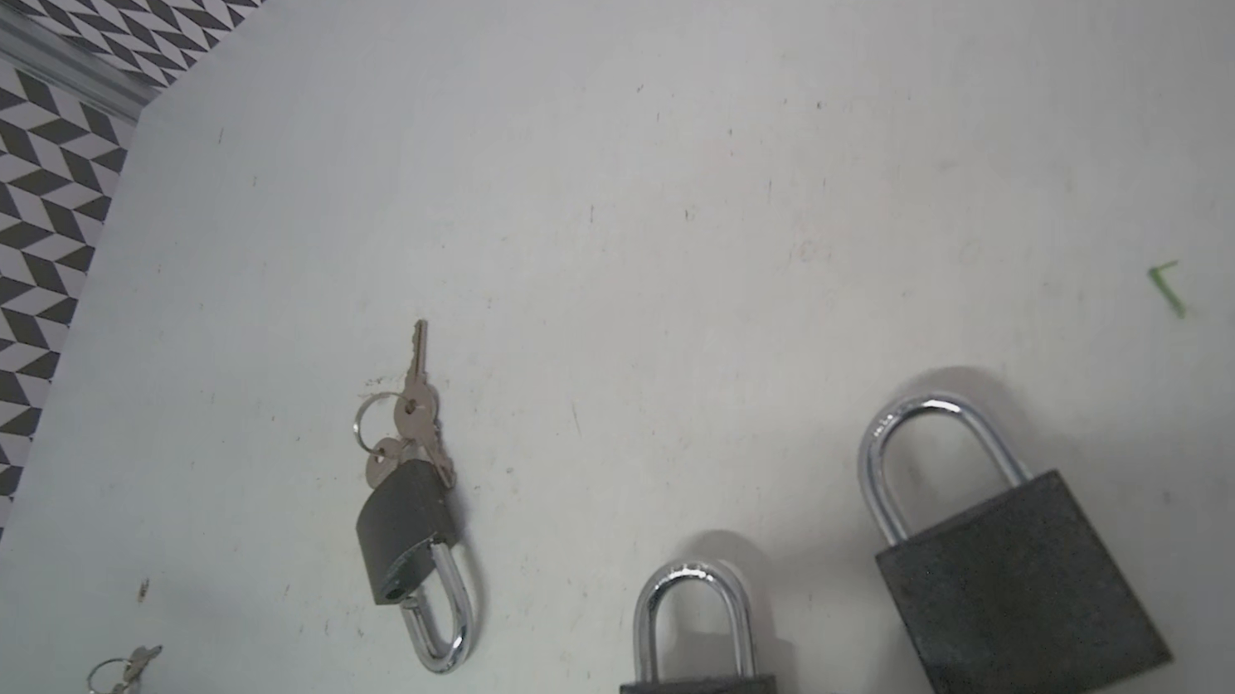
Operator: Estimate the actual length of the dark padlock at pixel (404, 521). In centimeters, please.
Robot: 5.9 cm
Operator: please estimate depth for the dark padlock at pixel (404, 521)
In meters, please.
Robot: 0.164 m
